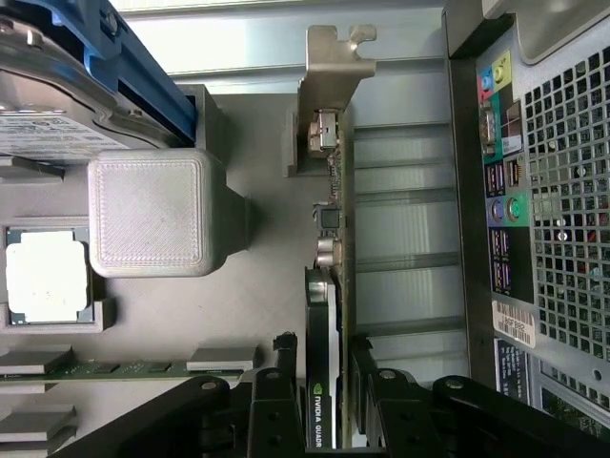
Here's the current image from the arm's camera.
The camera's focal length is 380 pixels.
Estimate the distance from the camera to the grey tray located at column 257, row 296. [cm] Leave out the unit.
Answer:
22.3
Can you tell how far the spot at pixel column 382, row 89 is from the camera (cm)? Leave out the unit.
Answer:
22.7
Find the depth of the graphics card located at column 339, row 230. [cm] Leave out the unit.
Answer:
14.8
